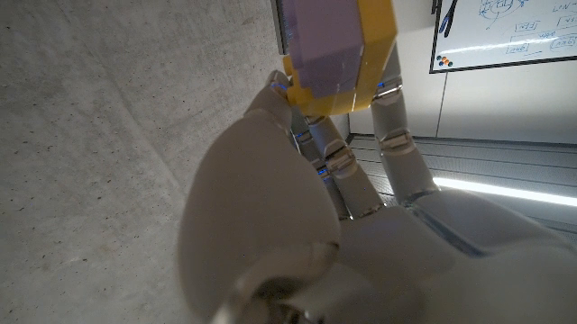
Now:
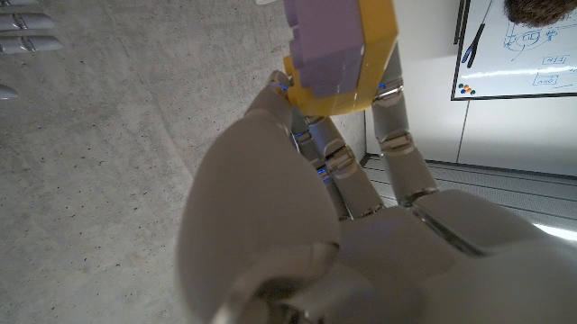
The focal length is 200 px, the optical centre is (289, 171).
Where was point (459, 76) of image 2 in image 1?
[437, 47]
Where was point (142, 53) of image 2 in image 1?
[88, 20]
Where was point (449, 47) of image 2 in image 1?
[427, 17]
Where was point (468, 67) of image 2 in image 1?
[445, 36]
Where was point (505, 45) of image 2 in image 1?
[480, 13]
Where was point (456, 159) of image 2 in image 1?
[436, 134]
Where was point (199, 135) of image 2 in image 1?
[167, 115]
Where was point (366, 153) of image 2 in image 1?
[350, 133]
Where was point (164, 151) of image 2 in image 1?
[127, 134]
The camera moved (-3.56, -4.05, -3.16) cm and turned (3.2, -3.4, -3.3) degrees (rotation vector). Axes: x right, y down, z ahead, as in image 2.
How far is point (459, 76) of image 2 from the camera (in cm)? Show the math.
In image 1: (437, 47)
Lens distortion: small, but non-square pixels can throw off triangulation
Estimated depth ~ 147.0 cm
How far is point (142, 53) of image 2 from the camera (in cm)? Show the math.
In image 1: (88, 20)
Lens distortion: small, but non-square pixels can throw off triangulation
Estimated depth ~ 67.8 cm
